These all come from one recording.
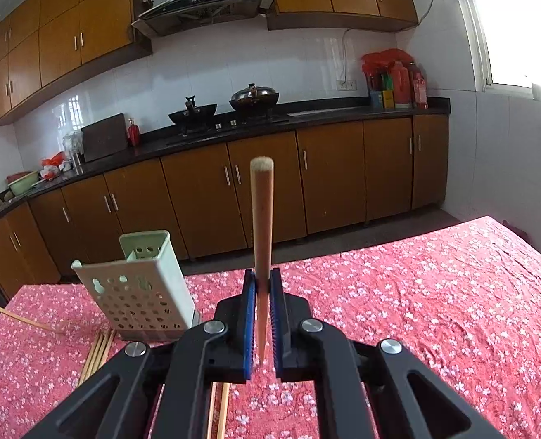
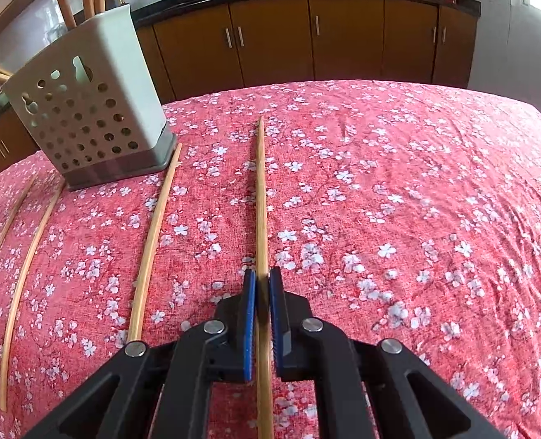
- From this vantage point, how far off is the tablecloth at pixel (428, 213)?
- 14.6cm
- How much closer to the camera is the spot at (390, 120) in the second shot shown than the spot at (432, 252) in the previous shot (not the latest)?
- 17.9cm
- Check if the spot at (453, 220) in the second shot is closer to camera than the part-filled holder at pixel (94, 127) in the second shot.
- Yep
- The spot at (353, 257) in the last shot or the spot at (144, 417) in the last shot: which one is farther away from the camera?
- The spot at (353, 257) in the last shot
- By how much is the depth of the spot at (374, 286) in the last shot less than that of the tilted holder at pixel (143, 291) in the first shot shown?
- 14.1cm
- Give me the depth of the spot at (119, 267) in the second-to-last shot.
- 24.3cm
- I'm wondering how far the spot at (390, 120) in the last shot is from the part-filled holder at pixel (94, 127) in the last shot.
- 27.1cm
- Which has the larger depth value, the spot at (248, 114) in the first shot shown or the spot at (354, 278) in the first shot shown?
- The spot at (248, 114) in the first shot shown
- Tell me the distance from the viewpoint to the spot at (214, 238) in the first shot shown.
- 152.8cm
